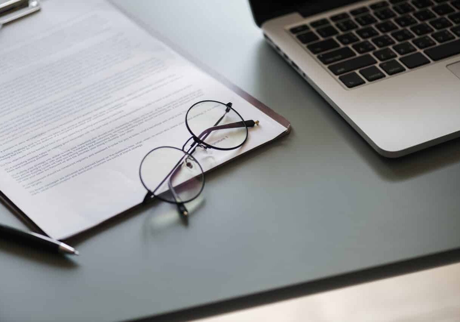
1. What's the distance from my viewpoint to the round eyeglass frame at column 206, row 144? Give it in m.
0.610m
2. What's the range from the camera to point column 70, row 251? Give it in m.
0.544m
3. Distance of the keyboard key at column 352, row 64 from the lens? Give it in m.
0.658m
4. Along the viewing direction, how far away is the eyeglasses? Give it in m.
0.597m
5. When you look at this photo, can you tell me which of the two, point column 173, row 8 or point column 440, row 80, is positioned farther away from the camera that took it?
point column 173, row 8
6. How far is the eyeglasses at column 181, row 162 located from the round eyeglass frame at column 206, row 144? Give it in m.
0.027m
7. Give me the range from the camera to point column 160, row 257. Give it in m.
0.547m
